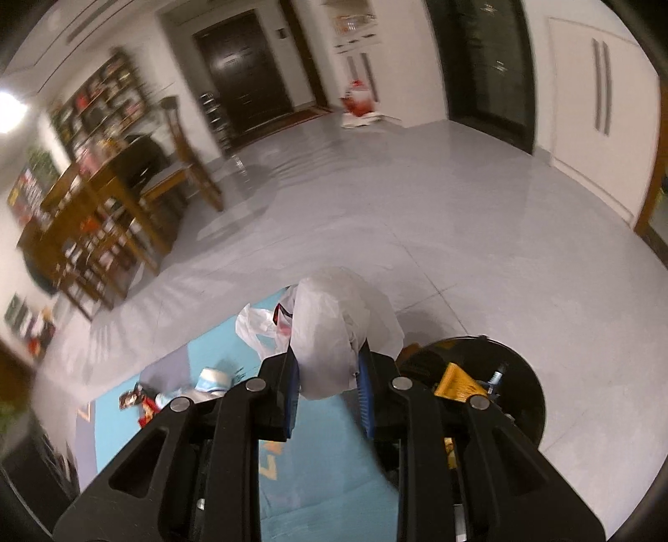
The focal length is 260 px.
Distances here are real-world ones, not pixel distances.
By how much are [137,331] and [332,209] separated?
4.003ft

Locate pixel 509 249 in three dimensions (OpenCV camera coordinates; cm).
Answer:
(64.3, -8.1, 76.7)

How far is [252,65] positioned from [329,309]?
4575 millimetres

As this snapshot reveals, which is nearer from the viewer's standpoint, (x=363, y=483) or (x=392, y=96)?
(x=363, y=483)

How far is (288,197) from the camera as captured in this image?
1458 mm

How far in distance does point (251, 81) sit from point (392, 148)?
3228 mm

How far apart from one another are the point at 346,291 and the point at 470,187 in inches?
48.75

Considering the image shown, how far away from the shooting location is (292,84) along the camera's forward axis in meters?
3.408

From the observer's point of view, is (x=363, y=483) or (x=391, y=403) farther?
(x=363, y=483)

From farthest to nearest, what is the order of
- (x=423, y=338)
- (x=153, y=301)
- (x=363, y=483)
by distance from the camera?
(x=153, y=301)
(x=423, y=338)
(x=363, y=483)

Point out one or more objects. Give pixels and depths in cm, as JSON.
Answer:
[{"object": "bin", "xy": [526, 387], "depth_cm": 23.3}, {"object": "wrapper", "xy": [459, 383], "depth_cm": 29.6}]

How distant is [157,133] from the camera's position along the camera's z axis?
83.65 inches

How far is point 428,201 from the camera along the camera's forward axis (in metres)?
1.072

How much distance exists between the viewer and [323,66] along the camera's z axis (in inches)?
96.43

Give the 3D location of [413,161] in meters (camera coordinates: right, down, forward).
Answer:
(0.482, -0.656, 1.369)

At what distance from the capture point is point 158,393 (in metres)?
0.396

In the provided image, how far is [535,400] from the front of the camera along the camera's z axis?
0.210m

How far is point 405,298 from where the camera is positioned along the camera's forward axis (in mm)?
776
